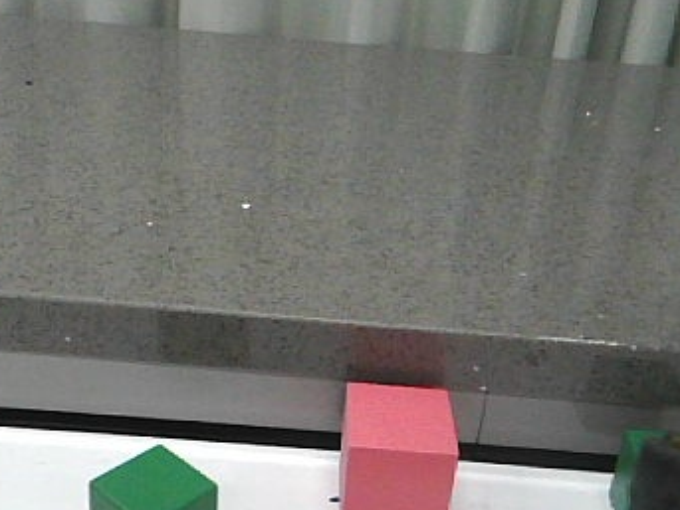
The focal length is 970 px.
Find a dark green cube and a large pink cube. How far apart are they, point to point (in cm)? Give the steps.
Dark green cube: at (153, 505), depth ≈ 48.1 cm
Large pink cube: at (399, 445), depth ≈ 51.8 cm
Gap in the image plane ≈ 12.8 cm
Depth gap = 51.8 − 48.1 = 3.7 cm
Distance = √(gap in the image plane² + depth gap²) = √(12.8² + 3.7²) = 13.3 cm
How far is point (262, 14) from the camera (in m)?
1.140
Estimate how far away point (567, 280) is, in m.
0.623
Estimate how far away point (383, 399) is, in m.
0.554
